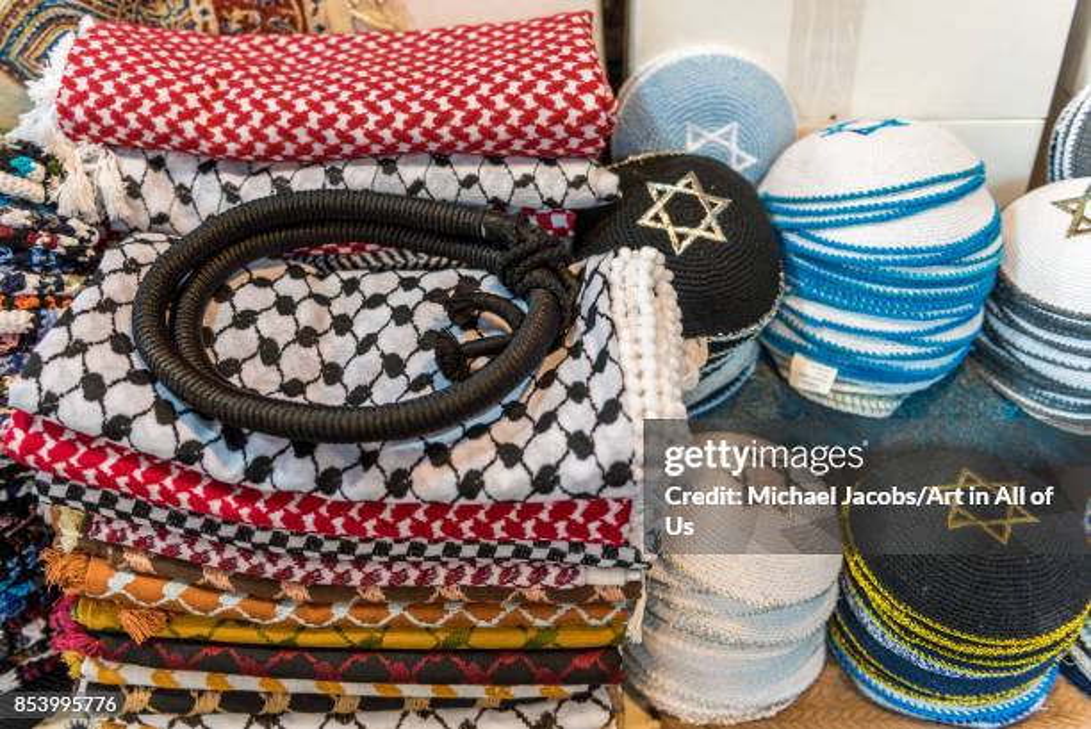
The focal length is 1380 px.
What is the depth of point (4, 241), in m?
0.926
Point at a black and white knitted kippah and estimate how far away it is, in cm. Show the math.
Pixel: (696, 239)
Edges: (614, 166), (774, 311)
Size in the image = sqrt((774 - 614)**2 + (311 - 166)**2) = 216 px
Physical size ~ 15.9 cm
Distance from the camera = focal length * physical size / size in the image = 1380 * 15.9 / 216 = 101.6 cm
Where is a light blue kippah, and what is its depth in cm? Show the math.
Pixel: (705, 111)
Edges: (619, 102), (794, 120)
Size in the image = sqrt((794 - 619)**2 + (120 - 102)**2) = 176 px
Physical size ~ 14.1 cm
Distance from the camera = focal length * physical size / size in the image = 1380 * 14.1 / 176 = 110.6 cm
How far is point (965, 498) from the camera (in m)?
0.996
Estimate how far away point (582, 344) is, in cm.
86.5
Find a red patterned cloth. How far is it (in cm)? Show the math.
Pixel: (341, 93)
Edges: (57, 98), (608, 88)
Size in the image = sqrt((608 - 57)**2 + (98 - 88)**2) = 551 px
Physical size ~ 37.0 cm
Distance from the camera = focal length * physical size / size in the image = 1380 * 37.0 / 551 = 92.7 cm
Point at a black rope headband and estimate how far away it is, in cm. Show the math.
Pixel: (343, 223)
Edges: (132, 316), (574, 298)
Size in the image = sqrt((574 - 132)**2 + (316 - 298)**2) = 442 px
Physical size ~ 28.2 cm
Distance from the camera = focal length * physical size / size in the image = 1380 * 28.2 / 442 = 88.0 cm
